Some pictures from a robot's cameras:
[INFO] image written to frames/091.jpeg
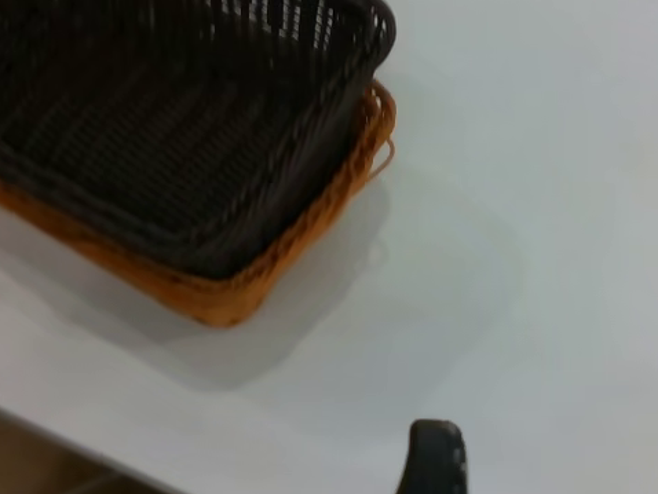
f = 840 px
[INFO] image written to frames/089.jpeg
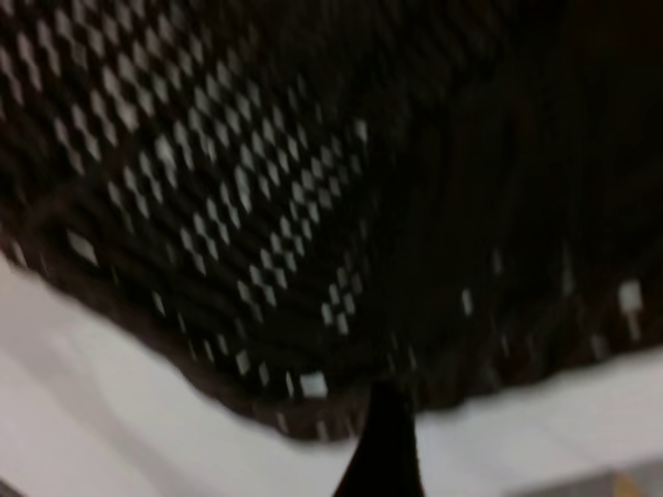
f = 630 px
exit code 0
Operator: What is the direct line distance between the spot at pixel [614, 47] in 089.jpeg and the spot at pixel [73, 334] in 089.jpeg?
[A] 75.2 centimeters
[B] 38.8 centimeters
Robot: B
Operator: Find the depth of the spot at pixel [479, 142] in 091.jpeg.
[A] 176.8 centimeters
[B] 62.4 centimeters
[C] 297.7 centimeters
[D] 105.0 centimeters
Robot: B
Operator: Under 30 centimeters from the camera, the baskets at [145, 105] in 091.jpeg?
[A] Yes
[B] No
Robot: B
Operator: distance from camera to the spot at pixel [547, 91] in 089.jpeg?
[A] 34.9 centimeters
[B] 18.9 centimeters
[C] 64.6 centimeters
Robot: B
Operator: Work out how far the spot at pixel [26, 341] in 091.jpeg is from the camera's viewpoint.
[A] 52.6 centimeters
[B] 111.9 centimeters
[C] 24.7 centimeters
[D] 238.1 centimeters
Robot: A
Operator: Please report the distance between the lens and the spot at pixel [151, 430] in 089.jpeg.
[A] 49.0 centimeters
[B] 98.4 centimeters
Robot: A
